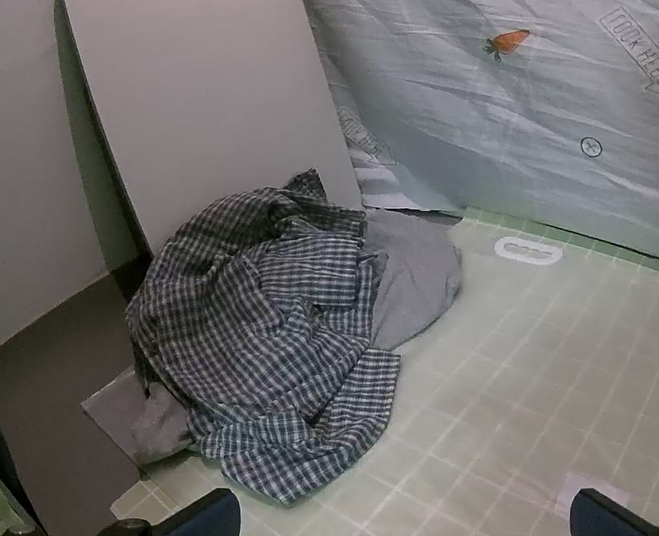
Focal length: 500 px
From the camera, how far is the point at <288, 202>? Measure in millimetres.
672 mm
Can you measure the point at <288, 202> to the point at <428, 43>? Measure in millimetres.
306 mm
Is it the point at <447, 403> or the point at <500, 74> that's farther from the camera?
the point at <500, 74>
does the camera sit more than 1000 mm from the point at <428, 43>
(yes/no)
no
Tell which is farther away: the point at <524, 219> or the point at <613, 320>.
the point at <524, 219>
